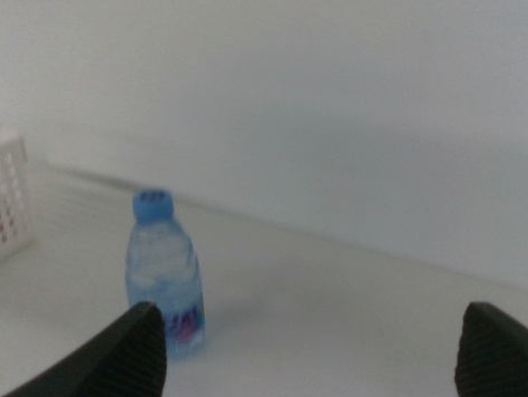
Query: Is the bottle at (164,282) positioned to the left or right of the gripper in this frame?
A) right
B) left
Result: B
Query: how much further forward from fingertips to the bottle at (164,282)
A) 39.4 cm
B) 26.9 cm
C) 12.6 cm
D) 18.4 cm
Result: B
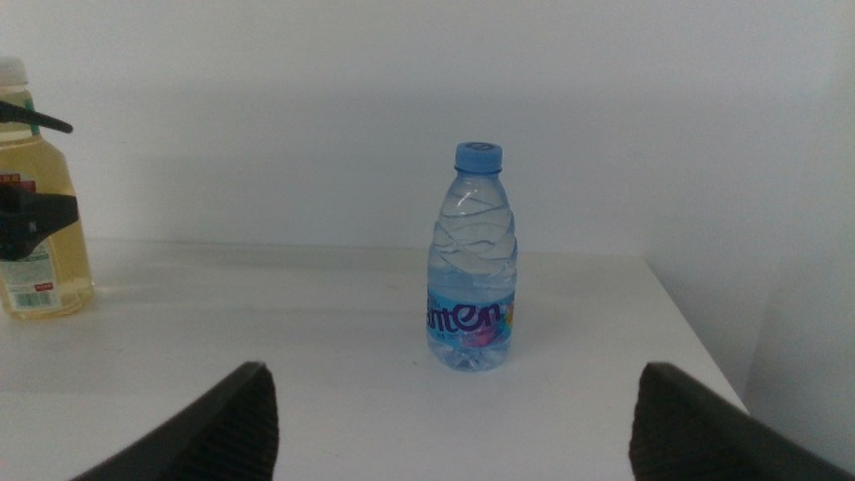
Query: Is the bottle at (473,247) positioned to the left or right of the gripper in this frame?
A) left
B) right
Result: B
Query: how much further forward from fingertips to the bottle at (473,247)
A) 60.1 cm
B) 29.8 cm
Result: B
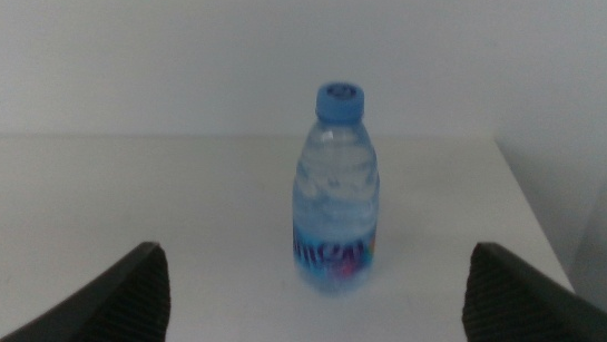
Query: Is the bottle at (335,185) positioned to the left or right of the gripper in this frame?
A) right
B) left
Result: A
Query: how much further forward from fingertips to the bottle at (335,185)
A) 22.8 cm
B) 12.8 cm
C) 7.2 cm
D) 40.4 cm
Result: A
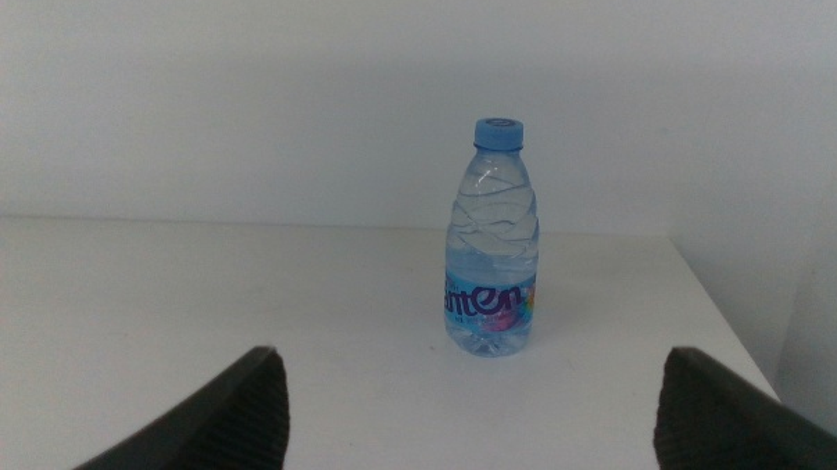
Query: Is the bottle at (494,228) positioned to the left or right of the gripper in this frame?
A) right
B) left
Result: A
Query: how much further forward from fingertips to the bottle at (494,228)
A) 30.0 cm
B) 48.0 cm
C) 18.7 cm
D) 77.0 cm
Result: A
